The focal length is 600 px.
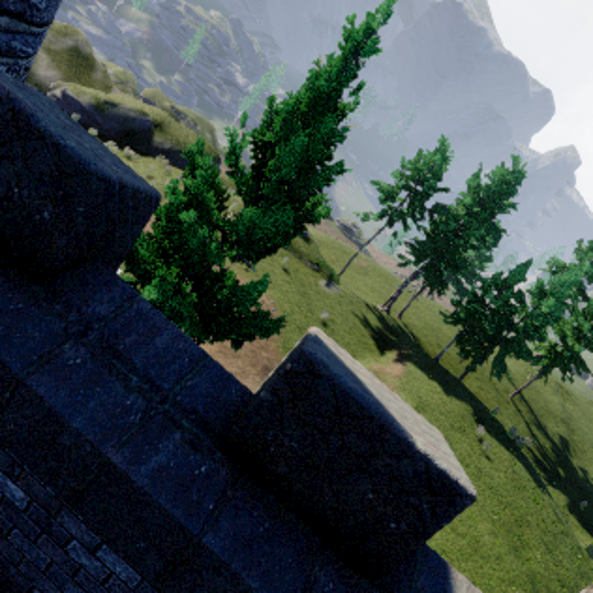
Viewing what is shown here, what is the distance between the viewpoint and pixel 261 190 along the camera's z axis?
10.2 meters

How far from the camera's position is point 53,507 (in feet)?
12.8

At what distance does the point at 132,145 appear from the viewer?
4209 cm

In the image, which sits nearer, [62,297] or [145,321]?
[62,297]

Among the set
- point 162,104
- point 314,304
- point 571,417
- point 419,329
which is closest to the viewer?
point 314,304

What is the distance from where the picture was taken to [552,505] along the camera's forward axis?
107 ft

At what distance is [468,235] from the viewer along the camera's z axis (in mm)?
37820

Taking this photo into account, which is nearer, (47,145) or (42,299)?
(47,145)

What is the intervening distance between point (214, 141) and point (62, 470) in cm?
7164

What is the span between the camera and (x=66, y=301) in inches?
166

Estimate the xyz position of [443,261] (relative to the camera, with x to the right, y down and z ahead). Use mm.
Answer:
(9522, -2435, 38363)

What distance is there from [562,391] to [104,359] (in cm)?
5633

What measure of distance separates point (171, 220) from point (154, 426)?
6.89m

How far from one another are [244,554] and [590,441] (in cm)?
5160

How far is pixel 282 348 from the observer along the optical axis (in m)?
31.3

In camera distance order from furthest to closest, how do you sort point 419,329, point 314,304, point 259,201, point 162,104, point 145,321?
1. point 162,104
2. point 419,329
3. point 314,304
4. point 259,201
5. point 145,321

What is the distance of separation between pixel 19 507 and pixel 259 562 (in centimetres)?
157

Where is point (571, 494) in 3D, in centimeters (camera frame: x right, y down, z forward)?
(1809, 1270, 4053)

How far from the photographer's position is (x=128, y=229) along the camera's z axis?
4.85 meters

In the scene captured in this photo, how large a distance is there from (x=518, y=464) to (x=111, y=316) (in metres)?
33.1

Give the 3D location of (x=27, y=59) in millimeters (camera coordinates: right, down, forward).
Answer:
(-2978, -2658, 6486)

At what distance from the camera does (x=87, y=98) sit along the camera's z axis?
4144 centimetres

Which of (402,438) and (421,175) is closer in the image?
(402,438)
